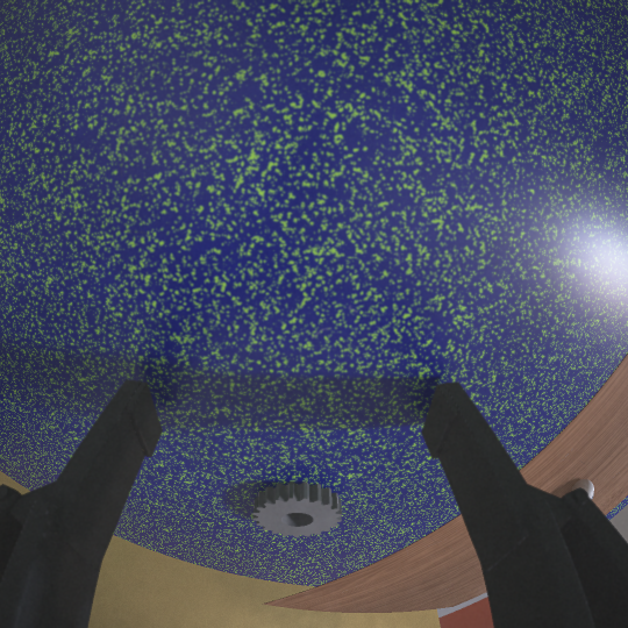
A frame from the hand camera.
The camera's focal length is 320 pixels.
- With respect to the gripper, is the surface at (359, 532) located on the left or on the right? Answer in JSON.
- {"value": "right"}
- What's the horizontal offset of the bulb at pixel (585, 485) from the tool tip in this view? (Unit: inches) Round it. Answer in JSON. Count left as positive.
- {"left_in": -8}
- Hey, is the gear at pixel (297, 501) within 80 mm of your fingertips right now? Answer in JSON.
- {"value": true}
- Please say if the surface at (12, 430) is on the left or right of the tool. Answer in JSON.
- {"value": "left"}
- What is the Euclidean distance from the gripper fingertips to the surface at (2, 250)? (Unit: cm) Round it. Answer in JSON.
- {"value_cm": 13}
